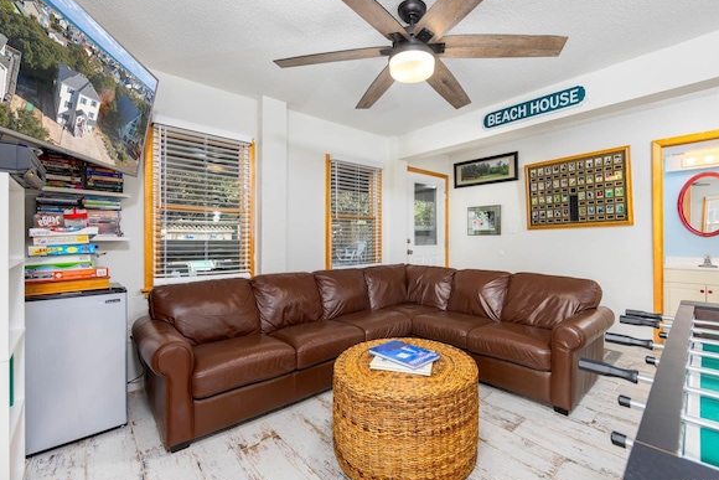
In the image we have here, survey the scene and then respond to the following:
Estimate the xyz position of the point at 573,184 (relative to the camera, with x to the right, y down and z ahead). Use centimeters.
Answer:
(250, -65, 378)

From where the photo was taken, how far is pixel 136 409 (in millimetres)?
2373

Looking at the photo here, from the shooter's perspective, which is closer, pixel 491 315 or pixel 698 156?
pixel 491 315

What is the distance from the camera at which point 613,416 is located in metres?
2.08

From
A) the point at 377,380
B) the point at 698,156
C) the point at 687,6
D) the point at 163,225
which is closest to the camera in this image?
the point at 377,380

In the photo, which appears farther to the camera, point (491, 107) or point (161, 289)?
point (491, 107)

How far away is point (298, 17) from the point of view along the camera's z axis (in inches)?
84.5

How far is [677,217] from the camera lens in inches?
158

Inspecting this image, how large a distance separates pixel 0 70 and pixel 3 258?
747 millimetres

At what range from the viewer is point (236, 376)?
2.03 meters

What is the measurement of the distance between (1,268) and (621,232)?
186 inches

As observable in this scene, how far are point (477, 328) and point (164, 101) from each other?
3275 millimetres

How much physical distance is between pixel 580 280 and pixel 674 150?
2.67 m

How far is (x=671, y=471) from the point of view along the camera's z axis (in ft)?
1.55

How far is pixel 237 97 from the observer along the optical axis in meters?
3.36

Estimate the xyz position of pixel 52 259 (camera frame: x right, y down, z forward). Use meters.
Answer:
(-1.80, 0.12, 2.03)

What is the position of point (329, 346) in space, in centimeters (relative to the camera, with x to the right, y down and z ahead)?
(-22, 79, 245)

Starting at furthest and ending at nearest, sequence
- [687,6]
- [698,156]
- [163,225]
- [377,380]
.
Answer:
[698,156] → [163,225] → [687,6] → [377,380]

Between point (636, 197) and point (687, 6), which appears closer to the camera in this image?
point (687, 6)

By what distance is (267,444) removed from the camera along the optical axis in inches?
75.3

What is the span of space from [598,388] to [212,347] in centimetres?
286

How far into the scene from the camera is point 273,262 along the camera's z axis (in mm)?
3424

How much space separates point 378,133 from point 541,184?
7.12 feet
